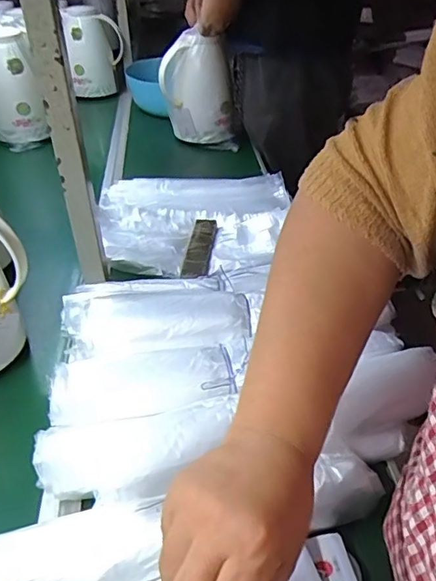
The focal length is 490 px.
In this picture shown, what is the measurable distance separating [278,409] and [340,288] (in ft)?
0.294

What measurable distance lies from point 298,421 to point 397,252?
134 millimetres

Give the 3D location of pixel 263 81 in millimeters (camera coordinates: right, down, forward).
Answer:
(107, -483, 1154)

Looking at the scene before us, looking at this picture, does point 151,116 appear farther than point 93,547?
Yes

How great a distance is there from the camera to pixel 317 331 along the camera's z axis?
12.13 inches

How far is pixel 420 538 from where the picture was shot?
0.890ft

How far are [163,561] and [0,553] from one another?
0.758ft

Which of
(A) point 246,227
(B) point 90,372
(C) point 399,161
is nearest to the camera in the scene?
(C) point 399,161

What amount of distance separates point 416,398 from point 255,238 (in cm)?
42.6

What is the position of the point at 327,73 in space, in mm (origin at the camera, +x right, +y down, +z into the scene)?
(294, -579, 1325)

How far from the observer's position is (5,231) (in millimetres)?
576

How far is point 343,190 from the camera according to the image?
12.86 inches

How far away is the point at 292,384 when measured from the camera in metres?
0.298

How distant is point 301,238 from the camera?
338 mm

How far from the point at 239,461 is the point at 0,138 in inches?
51.56

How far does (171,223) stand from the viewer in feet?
3.065

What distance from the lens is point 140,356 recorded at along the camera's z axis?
544mm

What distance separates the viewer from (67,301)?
63.3cm

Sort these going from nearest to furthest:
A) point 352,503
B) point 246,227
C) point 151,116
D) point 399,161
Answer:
1. point 399,161
2. point 352,503
3. point 246,227
4. point 151,116

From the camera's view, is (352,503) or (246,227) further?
(246,227)

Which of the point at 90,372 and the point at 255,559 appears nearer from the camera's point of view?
the point at 255,559

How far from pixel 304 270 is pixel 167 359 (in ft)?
0.859

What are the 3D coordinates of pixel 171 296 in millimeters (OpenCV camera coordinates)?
(-57, 8, 614)
